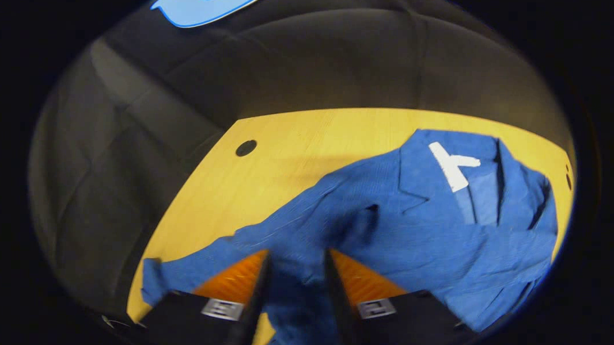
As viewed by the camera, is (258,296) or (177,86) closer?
(258,296)

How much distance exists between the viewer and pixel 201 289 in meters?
0.07

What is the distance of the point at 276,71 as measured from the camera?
341 millimetres

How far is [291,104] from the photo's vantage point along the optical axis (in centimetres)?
42.8

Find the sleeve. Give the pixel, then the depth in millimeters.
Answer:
(192, 271), 195 millimeters

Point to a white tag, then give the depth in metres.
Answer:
(453, 168), 0.203 metres

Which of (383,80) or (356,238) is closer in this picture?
(356,238)

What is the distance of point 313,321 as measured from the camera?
4.90 inches

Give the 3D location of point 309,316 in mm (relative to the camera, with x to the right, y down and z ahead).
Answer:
(5, 162, 130)

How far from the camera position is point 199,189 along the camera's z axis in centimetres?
35.0

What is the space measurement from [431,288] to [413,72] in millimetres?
372

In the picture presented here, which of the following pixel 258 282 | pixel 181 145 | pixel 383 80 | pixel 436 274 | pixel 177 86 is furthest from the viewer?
pixel 181 145

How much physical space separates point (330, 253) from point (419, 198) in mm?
138

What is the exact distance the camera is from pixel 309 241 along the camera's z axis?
0.632 feet

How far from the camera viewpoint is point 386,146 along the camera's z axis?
0.28m

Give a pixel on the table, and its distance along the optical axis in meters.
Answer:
[274, 159], 0.338 meters

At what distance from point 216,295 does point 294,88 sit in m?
0.42

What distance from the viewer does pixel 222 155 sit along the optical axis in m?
0.41

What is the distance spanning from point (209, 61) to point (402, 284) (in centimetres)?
56.8

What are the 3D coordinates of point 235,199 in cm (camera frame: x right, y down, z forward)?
(-12.2, 5.1, 29.5)
